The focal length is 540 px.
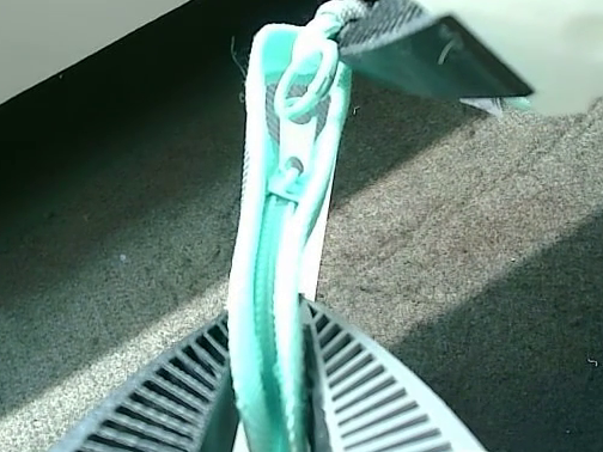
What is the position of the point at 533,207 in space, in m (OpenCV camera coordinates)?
(0.148, -0.012, 0.342)

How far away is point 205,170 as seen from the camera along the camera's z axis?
391mm

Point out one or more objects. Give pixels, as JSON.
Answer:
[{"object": "mint pouch", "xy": [292, 152]}]

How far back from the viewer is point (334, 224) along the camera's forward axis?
360 millimetres

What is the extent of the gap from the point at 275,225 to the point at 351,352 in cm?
3.8

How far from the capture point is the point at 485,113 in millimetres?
379

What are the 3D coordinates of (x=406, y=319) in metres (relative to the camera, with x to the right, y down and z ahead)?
(0.063, 0.056, 0.322)

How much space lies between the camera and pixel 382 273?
339mm

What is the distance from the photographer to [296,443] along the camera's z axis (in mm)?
118

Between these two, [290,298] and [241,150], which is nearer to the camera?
[290,298]

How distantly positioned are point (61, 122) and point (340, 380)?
0.405 m

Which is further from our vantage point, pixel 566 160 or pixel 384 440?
pixel 566 160

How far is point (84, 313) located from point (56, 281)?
0.034 m

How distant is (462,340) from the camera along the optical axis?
0.310 meters

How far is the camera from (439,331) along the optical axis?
1.032 feet

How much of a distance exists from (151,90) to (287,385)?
37.0 cm

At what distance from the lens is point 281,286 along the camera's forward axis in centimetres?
12.8
